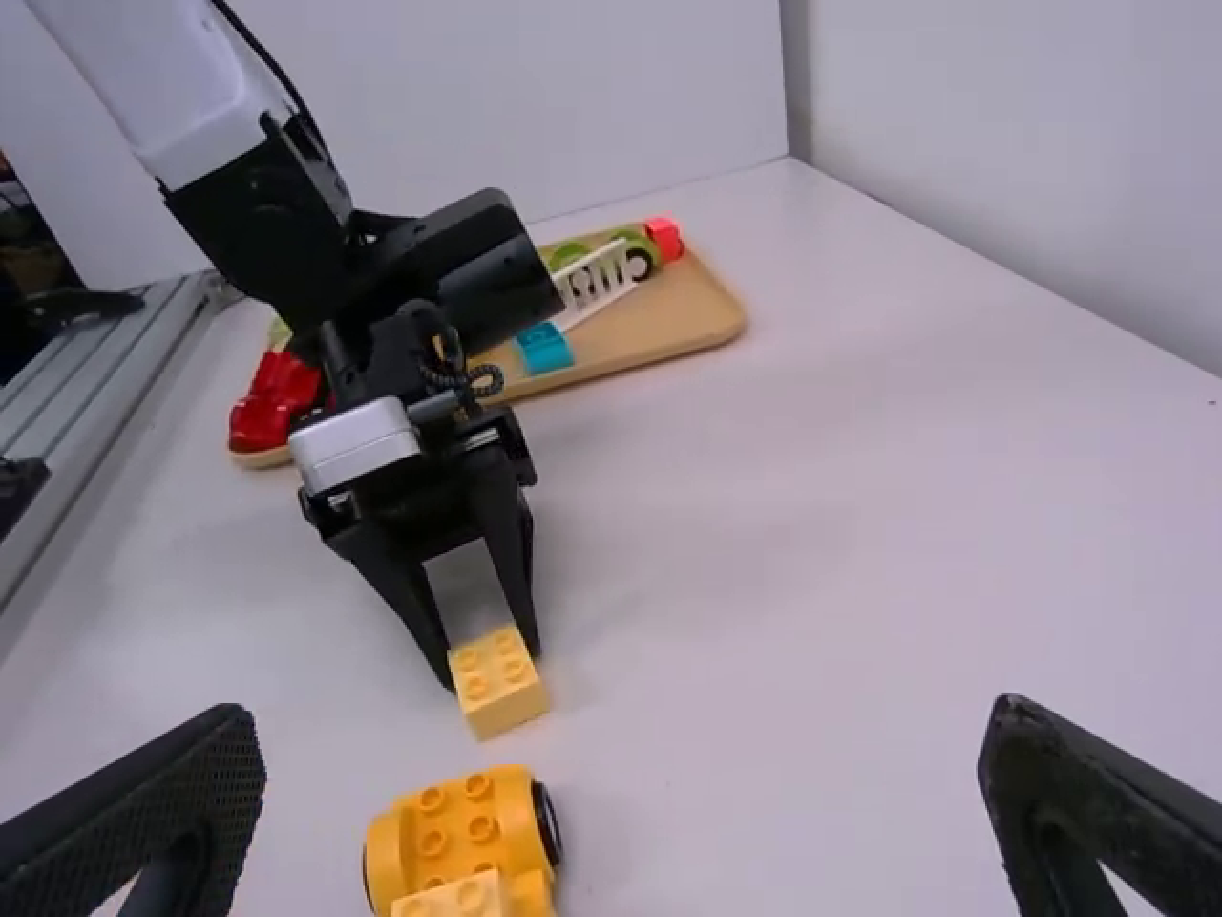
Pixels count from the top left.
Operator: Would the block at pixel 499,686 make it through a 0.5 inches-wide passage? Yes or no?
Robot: No
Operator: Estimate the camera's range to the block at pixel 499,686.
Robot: 298 millimeters
